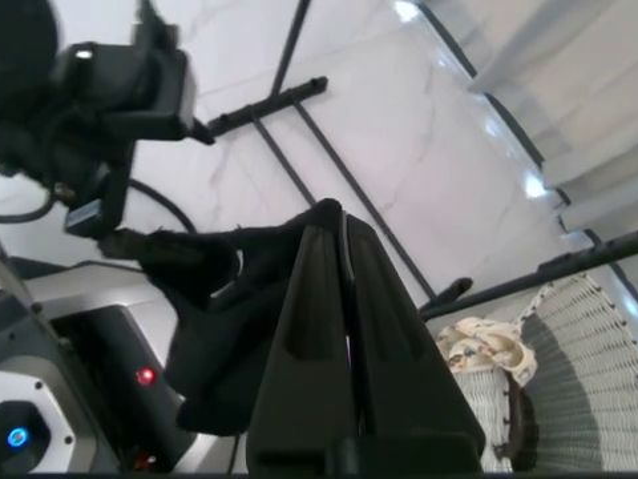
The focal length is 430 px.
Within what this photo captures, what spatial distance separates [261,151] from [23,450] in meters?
0.913

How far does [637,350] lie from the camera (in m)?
0.763

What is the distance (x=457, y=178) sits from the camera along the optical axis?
137.6 cm

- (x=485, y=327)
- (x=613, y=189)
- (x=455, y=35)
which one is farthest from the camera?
(x=455, y=35)

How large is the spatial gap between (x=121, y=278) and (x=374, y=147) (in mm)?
844

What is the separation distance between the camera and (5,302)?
16.40 inches

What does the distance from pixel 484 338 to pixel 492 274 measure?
0.704 metres

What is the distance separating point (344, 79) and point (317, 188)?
40.9 centimetres

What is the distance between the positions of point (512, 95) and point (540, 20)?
0.853 feet

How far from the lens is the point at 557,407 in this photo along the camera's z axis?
3.027 ft

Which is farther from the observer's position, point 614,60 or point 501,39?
point 501,39

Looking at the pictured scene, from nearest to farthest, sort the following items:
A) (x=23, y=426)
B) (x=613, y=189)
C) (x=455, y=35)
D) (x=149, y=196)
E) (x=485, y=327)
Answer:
(x=23, y=426), (x=485, y=327), (x=149, y=196), (x=613, y=189), (x=455, y=35)

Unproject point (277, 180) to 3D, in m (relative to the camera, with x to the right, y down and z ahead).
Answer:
(-0.115, -0.161, 1.166)

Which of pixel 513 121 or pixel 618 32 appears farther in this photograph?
pixel 513 121

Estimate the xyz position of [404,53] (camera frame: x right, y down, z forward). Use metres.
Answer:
(0.292, -0.637, 1.481)

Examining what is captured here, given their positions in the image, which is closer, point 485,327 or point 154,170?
point 485,327

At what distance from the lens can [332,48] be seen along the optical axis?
1.386 meters

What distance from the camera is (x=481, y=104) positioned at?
59.79 inches

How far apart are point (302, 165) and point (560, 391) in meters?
0.819

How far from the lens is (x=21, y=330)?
1.399 feet

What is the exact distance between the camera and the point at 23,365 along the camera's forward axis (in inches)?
16.27

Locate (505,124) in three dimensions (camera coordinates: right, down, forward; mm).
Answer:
(645, -398, 1507)

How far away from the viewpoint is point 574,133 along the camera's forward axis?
1375 millimetres
